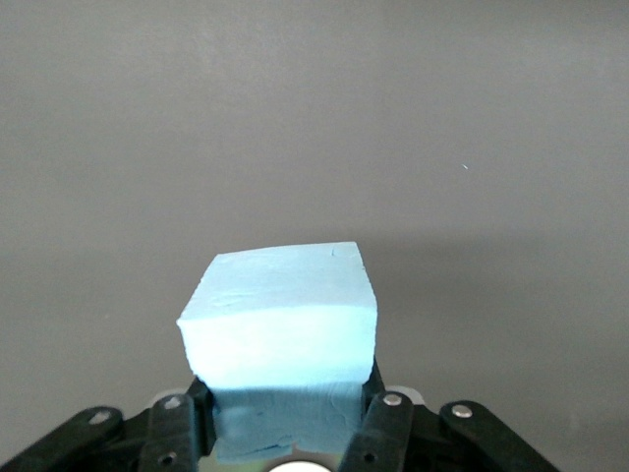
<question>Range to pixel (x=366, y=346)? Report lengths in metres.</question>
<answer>0.119 metres.</answer>
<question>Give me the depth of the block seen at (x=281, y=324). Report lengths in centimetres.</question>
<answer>11.7 centimetres.</answer>
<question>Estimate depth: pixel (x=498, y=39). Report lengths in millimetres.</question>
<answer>468 millimetres.</answer>
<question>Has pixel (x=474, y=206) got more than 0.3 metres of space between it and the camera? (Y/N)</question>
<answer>Y.</answer>
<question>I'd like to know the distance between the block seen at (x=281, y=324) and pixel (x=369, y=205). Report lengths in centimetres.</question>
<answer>41.5 centimetres.</answer>
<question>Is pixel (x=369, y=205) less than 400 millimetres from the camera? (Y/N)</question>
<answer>N.</answer>
